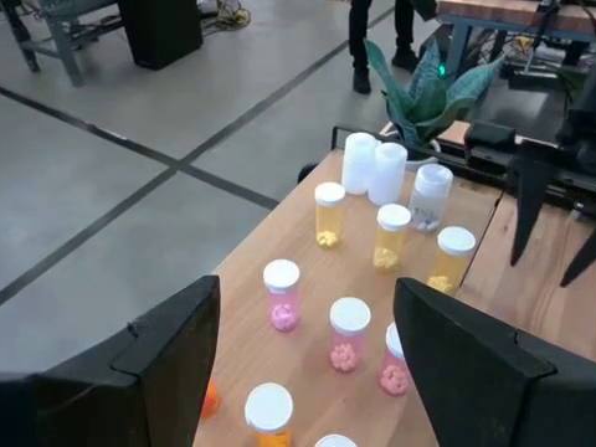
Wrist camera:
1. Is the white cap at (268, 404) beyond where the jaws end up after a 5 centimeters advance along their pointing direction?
yep
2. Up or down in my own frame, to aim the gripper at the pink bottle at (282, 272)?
down
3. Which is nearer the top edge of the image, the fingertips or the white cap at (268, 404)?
the fingertips
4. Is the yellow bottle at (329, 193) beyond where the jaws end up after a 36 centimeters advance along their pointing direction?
nope
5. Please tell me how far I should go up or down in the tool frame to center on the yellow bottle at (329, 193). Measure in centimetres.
down by 4
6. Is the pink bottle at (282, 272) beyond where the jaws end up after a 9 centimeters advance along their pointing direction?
yep
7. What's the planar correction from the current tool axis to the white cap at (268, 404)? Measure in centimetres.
left by 2; down by 11
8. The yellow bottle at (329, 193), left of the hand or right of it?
right
